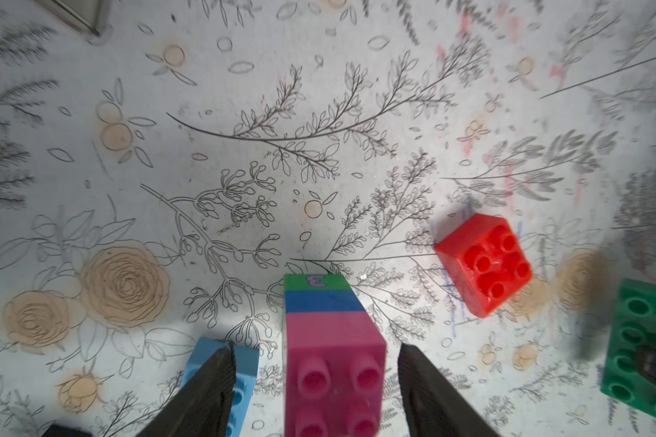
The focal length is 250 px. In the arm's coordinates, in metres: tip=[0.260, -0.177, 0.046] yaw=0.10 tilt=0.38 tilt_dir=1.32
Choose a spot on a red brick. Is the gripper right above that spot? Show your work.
Red brick: pixel (482, 262)
Where the gripper would land: (312, 357)
Offset right in the image ≈ 0.087 m
Offset up in the image ≈ 0.024 m
Image right, in the arm's axes = (cos(yaw), sin(yaw)) = (cos(0.10), sin(0.10)) = (0.995, 0.100)
Image up, in the arm's axes = (-sin(yaw), cos(yaw)) = (-0.100, 0.995)
Move = offset right × image right + offset up × image up = 0.087 × (0.995, 0.100) + 0.024 × (-0.100, 0.995) = (0.084, 0.033) m
Target = tip + move = (0.260, -0.177) + (0.084, 0.033) = (0.344, -0.144) m
Length of the move = √(0.084² + 0.033²) = 0.090 m
Lined up (within 0.02 m)? 0.090 ≥ 0.02, so no
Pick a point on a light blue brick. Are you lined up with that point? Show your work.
Light blue brick: pixel (245, 363)
Where the gripper would land: (312, 357)
Offset right in the image ≈ -0.029 m
Offset up in the image ≈ -0.020 m
Image right, in the arm's axes = (cos(yaw), sin(yaw)) = (cos(0.10), sin(0.10)) = (0.995, 0.100)
Image up, in the arm's axes = (-sin(yaw), cos(yaw)) = (-0.100, 0.995)
Move = offset right × image right + offset up × image up = -0.029 × (0.995, 0.100) + (-0.020) × (-0.100, 0.995) = (-0.027, -0.023) m
Target = tip + move = (0.260, -0.177) + (-0.027, -0.023) = (0.233, -0.200) m
Length of the move = √((-0.027)² + (-0.023)²) = 0.035 m
Lined up (within 0.02 m)? 0.035 ≥ 0.02, so no
